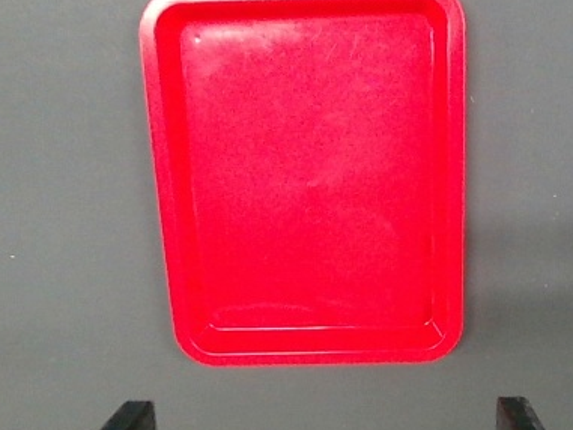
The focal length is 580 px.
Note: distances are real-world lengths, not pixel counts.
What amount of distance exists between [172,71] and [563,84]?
337 millimetres

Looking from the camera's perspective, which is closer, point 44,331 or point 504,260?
point 504,260

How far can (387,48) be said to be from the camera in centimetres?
49.0

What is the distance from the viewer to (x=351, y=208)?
529 mm

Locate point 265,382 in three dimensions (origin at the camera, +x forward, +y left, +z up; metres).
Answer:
(0.584, 0.020, -0.166)

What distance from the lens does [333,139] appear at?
1.694 ft

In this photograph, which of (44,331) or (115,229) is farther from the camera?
(44,331)

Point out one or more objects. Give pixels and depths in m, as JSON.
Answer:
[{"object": "red tray", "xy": [304, 172], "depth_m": 0.527}]

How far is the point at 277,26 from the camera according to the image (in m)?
0.50

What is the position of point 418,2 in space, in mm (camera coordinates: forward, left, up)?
(463, -107, 173)

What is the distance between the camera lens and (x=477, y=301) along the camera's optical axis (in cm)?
53.3

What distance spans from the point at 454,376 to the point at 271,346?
0.18 meters

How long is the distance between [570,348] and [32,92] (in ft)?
1.81

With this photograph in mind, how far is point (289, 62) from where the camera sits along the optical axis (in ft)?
1.66

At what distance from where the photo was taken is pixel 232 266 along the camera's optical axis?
0.56m

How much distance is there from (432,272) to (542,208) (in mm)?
116

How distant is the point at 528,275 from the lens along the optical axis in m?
0.52

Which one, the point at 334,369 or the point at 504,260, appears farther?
the point at 334,369
